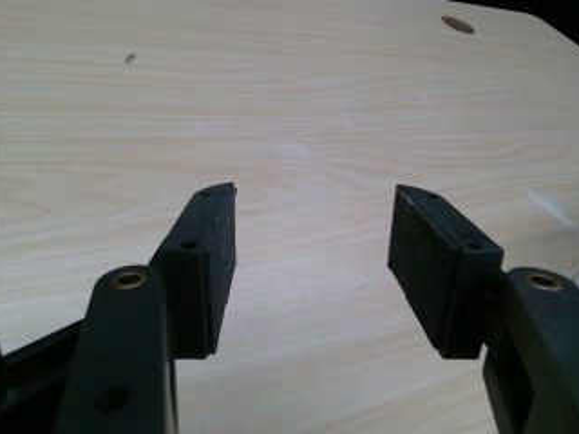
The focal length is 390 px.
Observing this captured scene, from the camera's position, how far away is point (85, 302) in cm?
16.9

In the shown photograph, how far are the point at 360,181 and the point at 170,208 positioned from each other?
0.420 feet

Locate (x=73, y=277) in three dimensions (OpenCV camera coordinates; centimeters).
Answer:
(-9.8, 2.7, 17.5)

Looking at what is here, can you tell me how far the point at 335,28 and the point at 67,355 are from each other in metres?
0.430

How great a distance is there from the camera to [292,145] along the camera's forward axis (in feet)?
0.901

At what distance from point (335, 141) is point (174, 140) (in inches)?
4.53

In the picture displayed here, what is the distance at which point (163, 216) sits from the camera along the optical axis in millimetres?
209

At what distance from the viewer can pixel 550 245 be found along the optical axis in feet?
0.921

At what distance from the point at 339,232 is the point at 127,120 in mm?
151

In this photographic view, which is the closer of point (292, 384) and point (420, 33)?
point (292, 384)

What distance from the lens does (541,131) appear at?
39.6cm

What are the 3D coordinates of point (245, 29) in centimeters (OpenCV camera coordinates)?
(-4.2, -17.6, 36.6)

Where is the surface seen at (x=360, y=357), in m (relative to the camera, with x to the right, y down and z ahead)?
(0.034, 0.067, 0.187)

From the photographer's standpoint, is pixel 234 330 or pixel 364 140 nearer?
pixel 234 330

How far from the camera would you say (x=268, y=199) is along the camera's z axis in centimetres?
23.5

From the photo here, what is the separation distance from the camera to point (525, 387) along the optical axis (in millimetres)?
67

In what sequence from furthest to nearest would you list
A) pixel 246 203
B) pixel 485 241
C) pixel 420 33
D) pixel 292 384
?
pixel 420 33
pixel 246 203
pixel 292 384
pixel 485 241

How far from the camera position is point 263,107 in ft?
0.964

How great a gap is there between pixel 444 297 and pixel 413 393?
12.1cm

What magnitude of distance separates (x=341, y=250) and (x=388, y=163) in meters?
0.098

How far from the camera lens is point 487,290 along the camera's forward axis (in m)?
0.081

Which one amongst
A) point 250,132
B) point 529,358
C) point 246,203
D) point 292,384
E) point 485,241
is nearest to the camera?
point 529,358

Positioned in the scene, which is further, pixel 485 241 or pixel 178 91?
pixel 178 91
